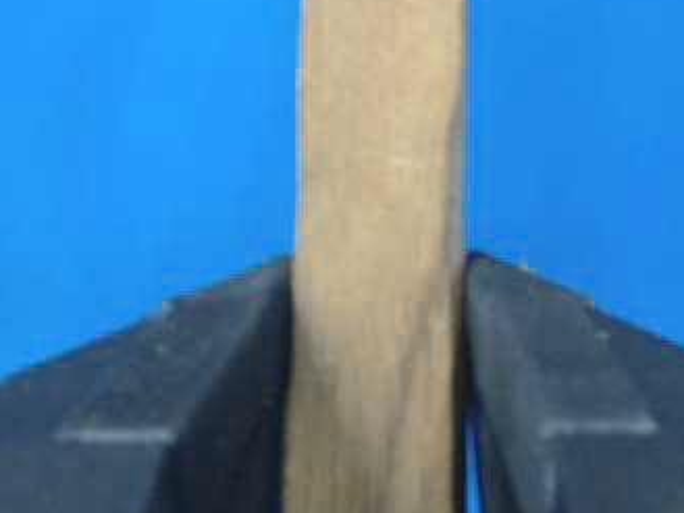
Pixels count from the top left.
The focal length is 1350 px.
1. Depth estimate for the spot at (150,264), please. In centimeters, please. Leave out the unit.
28.3
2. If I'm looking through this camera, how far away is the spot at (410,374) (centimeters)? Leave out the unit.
14.0
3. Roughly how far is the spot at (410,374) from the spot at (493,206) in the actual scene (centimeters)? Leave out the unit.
14.4
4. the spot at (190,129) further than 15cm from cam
yes
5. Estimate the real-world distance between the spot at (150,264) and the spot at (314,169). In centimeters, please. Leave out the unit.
14.2
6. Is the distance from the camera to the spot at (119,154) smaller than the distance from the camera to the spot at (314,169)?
no
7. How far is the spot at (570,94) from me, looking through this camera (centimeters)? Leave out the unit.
29.0
